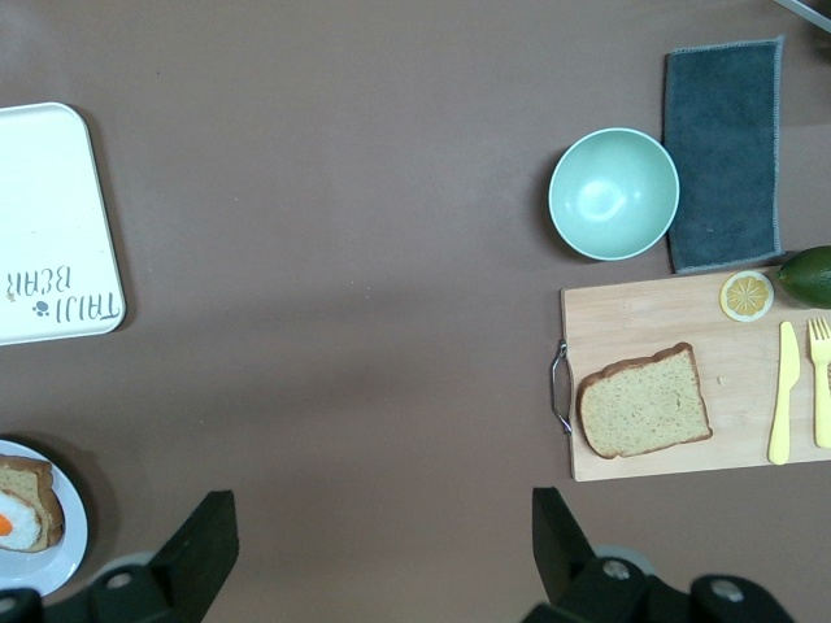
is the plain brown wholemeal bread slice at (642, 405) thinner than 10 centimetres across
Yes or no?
no

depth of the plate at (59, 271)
59.3 centimetres

